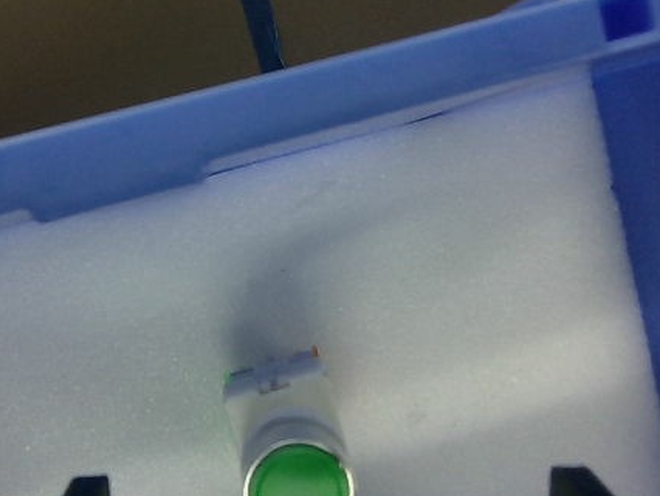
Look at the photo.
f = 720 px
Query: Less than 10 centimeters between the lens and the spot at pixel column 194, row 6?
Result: Nope
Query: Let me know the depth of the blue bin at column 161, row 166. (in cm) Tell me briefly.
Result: Maybe 13.0 centimeters.
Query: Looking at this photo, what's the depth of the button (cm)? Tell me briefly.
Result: Close to 21.6 centimeters.
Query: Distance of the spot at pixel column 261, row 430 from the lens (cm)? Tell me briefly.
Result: 22.9 centimeters from the camera.
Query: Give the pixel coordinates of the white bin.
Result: I can't answer that: there isn't a white bin in the photo.
